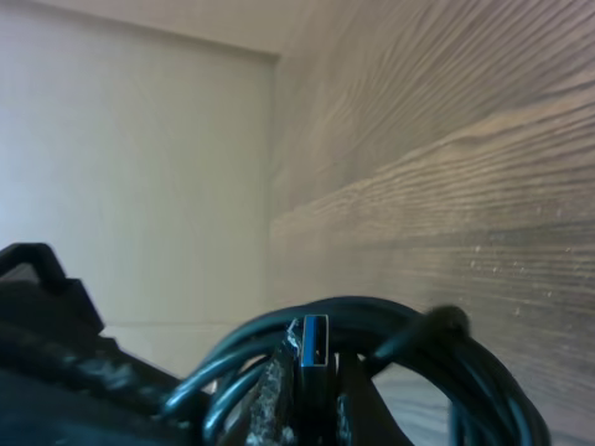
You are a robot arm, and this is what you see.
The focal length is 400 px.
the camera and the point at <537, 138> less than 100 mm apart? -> Nope
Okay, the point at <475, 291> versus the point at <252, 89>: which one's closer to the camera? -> point at <475, 291>
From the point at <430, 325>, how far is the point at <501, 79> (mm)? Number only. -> 199
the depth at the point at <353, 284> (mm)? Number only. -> 444
